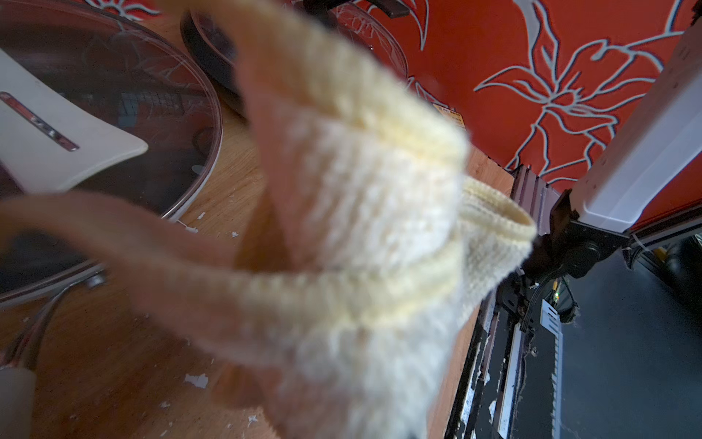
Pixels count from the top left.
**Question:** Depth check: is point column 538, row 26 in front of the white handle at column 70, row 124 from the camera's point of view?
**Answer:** No

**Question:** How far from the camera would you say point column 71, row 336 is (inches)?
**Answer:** Around 8.0 inches

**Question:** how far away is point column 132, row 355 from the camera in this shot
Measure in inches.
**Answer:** Around 8.3 inches

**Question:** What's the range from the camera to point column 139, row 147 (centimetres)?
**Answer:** Around 15.3 centimetres

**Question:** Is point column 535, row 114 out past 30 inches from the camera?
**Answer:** No

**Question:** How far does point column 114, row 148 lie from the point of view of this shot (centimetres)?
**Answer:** Around 14.6 centimetres

